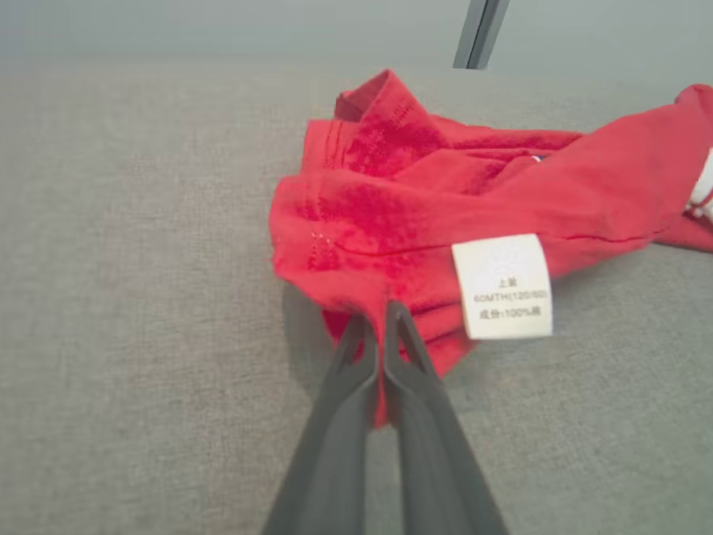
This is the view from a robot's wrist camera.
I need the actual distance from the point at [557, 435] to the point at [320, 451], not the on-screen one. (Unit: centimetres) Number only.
12.7
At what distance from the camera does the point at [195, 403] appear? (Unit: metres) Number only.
0.143
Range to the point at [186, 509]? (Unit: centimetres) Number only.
12.3
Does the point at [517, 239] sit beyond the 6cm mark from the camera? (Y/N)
Y
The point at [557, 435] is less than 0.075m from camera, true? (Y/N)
N
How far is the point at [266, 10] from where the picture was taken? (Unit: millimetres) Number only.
565
